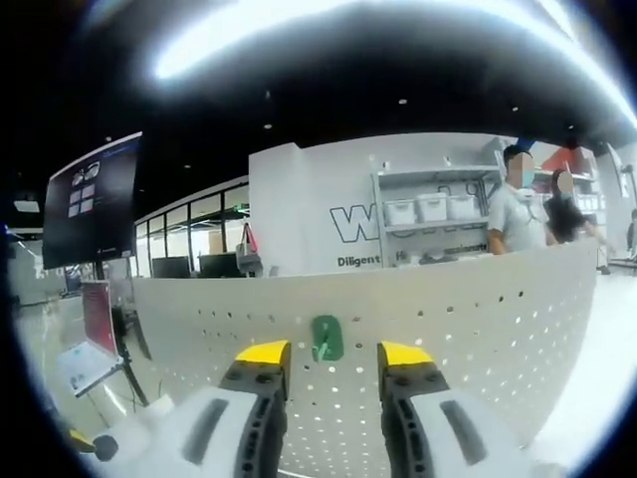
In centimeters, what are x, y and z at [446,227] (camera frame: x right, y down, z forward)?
(122.6, -17.8, 200.3)

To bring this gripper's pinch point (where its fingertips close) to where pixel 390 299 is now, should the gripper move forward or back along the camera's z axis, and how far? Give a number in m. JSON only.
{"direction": "forward", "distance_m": 0.028}

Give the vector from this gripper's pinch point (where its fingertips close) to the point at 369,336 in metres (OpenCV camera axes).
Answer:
(0.020, 0.020, 0.033)

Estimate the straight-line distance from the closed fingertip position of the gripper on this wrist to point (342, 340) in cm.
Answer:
4.6

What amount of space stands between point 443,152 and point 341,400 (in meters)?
3.040

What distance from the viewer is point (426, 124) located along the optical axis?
233.0 cm

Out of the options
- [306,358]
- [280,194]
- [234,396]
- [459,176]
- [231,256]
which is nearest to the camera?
[234,396]

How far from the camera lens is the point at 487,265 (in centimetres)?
13.7

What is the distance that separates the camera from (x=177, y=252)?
3989 millimetres

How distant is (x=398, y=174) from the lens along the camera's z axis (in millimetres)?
2025

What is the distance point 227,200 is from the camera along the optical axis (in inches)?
142.32

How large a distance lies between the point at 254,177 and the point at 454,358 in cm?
308.3

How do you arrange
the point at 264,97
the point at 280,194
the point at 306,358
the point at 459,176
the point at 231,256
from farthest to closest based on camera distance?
the point at 231,256 > the point at 280,194 > the point at 459,176 > the point at 264,97 > the point at 306,358

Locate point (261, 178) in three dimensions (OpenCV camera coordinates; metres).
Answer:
(-0.988, -0.926, 2.758)

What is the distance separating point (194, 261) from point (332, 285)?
4.668m

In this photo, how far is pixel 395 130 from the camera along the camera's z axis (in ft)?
8.239

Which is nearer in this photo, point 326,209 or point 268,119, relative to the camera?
point 268,119

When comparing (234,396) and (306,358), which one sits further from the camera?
(306,358)

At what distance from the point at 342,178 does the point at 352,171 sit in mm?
162

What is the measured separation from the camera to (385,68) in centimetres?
144.2

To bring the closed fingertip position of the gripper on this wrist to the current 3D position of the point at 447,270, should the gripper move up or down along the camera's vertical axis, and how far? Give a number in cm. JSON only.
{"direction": "up", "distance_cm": 3.5}

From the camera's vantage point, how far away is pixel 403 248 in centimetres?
234.0

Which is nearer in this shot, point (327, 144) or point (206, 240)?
point (327, 144)

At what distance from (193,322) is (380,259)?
251.0cm

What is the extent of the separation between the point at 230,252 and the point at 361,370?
3.765 metres

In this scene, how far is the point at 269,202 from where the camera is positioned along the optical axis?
2.730m

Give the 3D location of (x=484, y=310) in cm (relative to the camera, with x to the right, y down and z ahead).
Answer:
(13.0, 5.6, 13.8)
